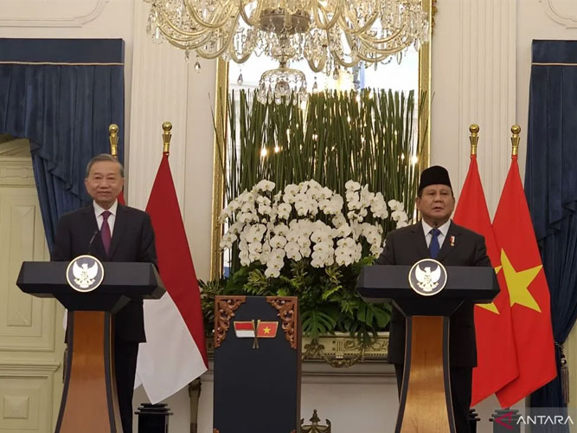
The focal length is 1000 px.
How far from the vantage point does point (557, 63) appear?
5.99 meters

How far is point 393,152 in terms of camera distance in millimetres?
5973

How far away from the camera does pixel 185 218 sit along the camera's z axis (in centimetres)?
612

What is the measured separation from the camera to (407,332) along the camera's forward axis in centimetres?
366

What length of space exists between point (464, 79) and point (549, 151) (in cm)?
68

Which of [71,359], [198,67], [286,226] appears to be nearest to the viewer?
[71,359]

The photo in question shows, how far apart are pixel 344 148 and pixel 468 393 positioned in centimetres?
228

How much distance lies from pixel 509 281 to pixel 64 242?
2.68 m

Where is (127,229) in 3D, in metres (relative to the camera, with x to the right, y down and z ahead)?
(-0.66, 0.05, 4.07)

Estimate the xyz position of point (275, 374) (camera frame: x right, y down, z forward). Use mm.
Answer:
(-63, 771, 4890)

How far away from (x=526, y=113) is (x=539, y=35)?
49 cm

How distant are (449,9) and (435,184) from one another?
242 cm

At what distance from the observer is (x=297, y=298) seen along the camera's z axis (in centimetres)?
500

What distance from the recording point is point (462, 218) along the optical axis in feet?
18.9

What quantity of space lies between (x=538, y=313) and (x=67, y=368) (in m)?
2.94

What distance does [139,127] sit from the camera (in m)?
6.15

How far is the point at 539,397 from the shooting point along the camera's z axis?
5843 mm

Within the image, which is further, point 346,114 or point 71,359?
point 346,114

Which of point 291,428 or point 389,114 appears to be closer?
point 291,428

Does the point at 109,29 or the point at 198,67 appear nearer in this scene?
the point at 198,67

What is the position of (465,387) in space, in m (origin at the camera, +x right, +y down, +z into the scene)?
(0.70, 0.68, 3.98)

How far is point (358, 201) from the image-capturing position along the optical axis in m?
5.61

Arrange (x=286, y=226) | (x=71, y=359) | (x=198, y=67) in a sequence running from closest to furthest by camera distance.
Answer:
(x=71, y=359) → (x=198, y=67) → (x=286, y=226)
